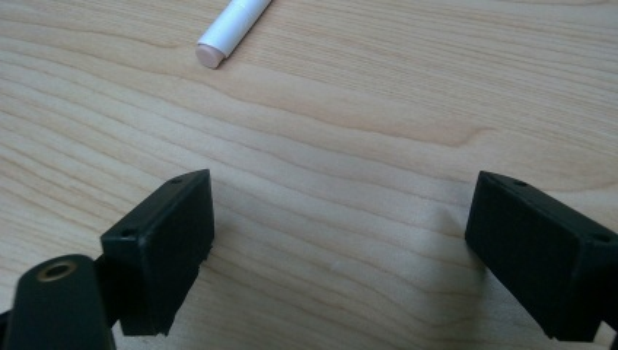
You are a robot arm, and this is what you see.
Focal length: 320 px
[request] Between pixel [553, 60] and the white pen at [231, 28], what's the distance? Answer in a sentence.
[reply] The distance of pixel [553, 60] from the white pen at [231, 28] is about 13.9 cm.
[request] What distance is there between pixel [270, 250] and pixel [314, 209]? Answer in a sentence.
[reply] Taking depth into account, pixel [270, 250] and pixel [314, 209] are 2.0 cm apart.
[request] Depth of the white pen at [231, 28] from the viewer? Answer in a sentence.
[reply] From the lens, the white pen at [231, 28] is about 13.1 cm away.
[request] Can you tell me whether pixel [270, 250] or pixel [165, 251] is closer to the camera? Answer in a sentence.
[reply] In the depth comparison of pixel [270, 250] and pixel [165, 251], the closer one is pixel [165, 251].
